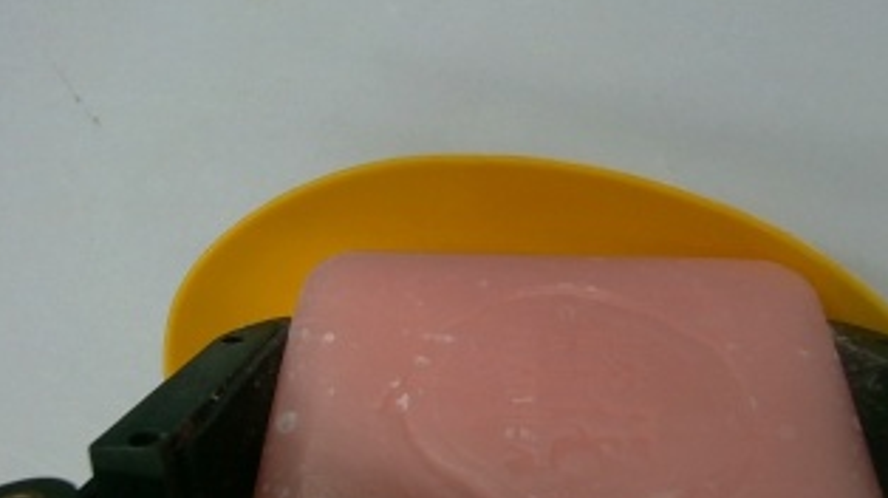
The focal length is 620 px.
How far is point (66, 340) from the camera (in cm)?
18.3
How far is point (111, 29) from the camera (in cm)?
21.5
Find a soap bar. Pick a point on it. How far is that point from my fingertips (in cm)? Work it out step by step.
Where the fingertips would meet: pixel (545, 363), depth ≈ 11.2 cm
Soap bar: pixel (567, 471), depth ≈ 7.0 cm
Ahead = object depth − fingertip depth = 7.0 − 11.2 = -4.2 cm
Right of the fingertips ≈ -0.1 cm
Down from the fingertips ≈ 1.0 cm
Distance = √(ahead² + right² + down²) = √((-4.2)² + (-0.1)² + 1.0²) = 4.3 cm
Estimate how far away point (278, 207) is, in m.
0.113
